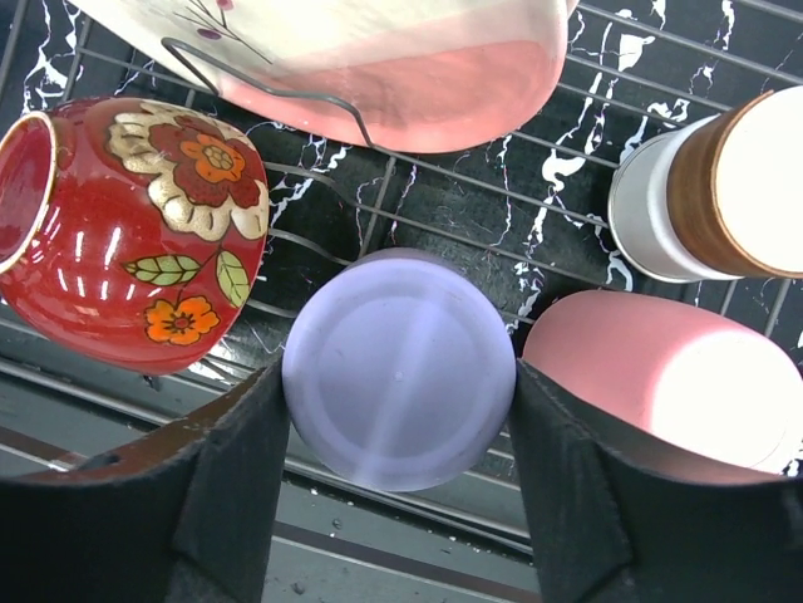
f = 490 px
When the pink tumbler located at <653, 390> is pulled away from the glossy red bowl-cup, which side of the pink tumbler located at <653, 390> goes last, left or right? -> left
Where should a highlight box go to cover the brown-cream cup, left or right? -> right
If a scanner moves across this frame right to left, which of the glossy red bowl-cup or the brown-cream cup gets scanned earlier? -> the brown-cream cup
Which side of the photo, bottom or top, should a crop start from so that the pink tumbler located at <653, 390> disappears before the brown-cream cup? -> bottom
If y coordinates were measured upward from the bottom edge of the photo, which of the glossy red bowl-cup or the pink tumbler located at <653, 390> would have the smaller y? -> the pink tumbler
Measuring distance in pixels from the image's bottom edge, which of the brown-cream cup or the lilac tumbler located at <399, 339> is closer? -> the lilac tumbler
